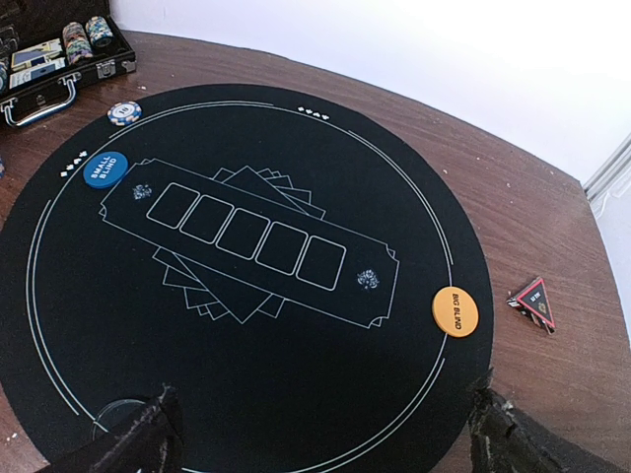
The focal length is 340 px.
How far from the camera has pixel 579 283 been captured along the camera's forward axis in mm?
347

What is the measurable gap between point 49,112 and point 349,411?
1.543ft

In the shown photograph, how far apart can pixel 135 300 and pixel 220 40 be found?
465 millimetres

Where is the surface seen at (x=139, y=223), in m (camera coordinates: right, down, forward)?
(-0.157, -0.009, 0.261)

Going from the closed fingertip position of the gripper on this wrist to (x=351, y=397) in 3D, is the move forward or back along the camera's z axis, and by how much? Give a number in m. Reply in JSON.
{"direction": "forward", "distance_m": 0.128}

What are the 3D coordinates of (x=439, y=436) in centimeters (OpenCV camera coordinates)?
(9.1, 15.4, 21.2)

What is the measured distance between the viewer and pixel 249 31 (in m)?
0.470

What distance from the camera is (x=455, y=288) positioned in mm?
292

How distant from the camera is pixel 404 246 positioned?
0.311m

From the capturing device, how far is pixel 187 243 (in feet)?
0.858

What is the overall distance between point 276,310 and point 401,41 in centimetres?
42.5

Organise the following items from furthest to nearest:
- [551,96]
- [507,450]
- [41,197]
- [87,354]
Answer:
[551,96], [41,197], [87,354], [507,450]

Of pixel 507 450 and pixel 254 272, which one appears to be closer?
pixel 507 450

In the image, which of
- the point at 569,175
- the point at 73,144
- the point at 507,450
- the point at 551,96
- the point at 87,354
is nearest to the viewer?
the point at 507,450

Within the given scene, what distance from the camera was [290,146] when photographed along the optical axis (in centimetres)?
35.6

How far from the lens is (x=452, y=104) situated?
1.625 feet

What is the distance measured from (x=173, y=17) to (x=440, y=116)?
49.0cm

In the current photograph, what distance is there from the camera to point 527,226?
0.383m

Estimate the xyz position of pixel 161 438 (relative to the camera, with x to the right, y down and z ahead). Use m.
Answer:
(-0.046, 0.060, 0.078)

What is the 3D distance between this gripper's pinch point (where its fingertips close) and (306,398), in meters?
0.136

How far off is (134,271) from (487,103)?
1.778 feet

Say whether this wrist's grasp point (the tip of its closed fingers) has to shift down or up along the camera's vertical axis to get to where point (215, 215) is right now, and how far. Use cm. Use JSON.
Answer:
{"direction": "up", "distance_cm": 7.1}

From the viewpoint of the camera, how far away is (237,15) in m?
0.450

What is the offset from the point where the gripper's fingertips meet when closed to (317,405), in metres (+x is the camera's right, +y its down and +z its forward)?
(-0.003, 0.065, 0.120)

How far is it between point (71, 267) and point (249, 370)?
16.9 cm

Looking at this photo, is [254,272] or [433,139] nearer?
[254,272]

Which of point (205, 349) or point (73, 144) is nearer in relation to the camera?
point (205, 349)
